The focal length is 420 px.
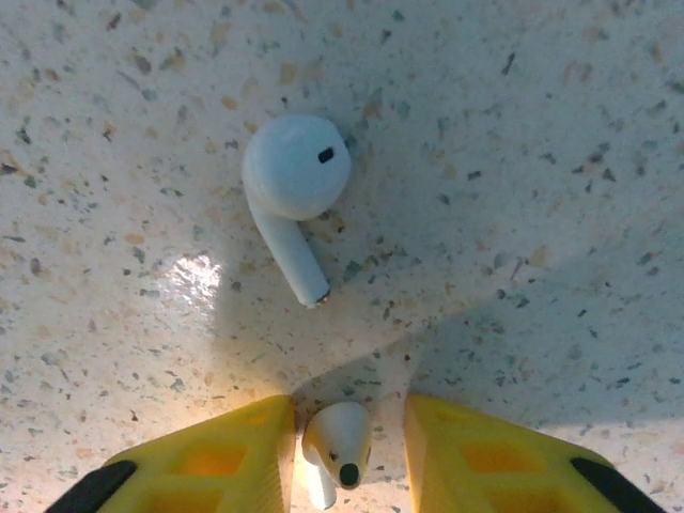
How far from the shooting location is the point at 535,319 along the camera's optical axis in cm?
8.2

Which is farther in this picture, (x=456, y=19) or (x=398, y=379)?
(x=398, y=379)

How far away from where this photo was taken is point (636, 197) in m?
0.071

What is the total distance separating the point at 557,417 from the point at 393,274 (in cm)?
5.1

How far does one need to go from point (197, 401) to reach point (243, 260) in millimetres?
37

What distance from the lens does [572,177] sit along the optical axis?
0.070 m

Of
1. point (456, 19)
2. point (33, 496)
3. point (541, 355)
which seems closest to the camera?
point (456, 19)

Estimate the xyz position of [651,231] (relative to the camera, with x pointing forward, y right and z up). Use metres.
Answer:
(0.074, 0.055, 0.005)

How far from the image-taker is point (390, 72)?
6.5 cm

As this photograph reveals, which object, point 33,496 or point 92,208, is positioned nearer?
point 92,208

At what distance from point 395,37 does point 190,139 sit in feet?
0.120

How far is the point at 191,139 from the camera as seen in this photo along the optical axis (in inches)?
2.75

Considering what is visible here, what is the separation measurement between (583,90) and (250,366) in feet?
0.259

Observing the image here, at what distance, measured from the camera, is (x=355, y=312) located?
82mm

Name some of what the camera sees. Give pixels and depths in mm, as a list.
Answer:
- speckled bench [534, 160]: 69 mm

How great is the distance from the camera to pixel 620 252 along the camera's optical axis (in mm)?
76

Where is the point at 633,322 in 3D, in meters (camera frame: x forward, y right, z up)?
(0.082, 0.057, -0.012)

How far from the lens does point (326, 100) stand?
67 mm
